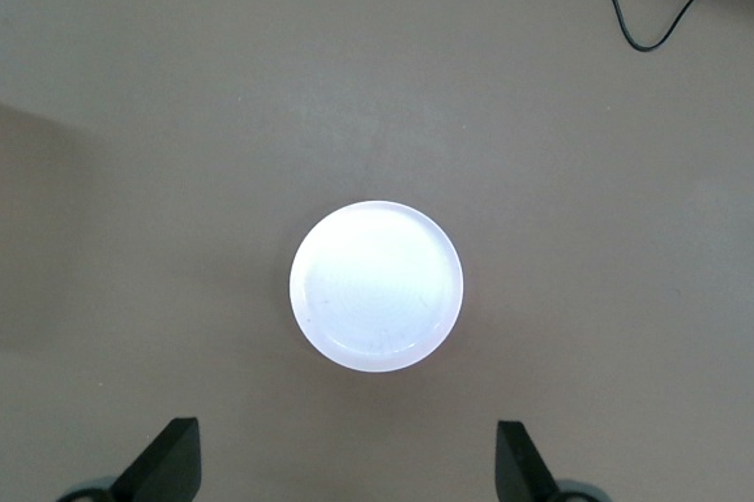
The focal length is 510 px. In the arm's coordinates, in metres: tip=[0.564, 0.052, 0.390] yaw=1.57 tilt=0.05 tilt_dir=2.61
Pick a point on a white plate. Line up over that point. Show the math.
White plate: at (376, 270)
Where the gripper would land: (364, 279)
Error right in the picture ≈ 0.013 m
Error up in the picture ≈ 0.010 m
Picture right, in the arm's axes = (cos(yaw), sin(yaw)) = (cos(1.57), sin(1.57)) = (0.001, 1.000)
Picture up, in the arm's axes = (-sin(yaw), cos(yaw)) = (-1.000, 0.001)
Move = error right × picture right + error up × picture up = 0.013 × (0.001, 1.000) + 0.010 × (-1.000, 0.001) = (-0.010, 0.013) m
Goal = tip + move = (0.564, 0.052) + (-0.010, 0.013) = (0.554, 0.065) m
Length of the move = √((-0.010)² + 0.013²) = 0.016 m
Lined up to begin with (within 0.02 m)? 0.016 < 0.02, so yes
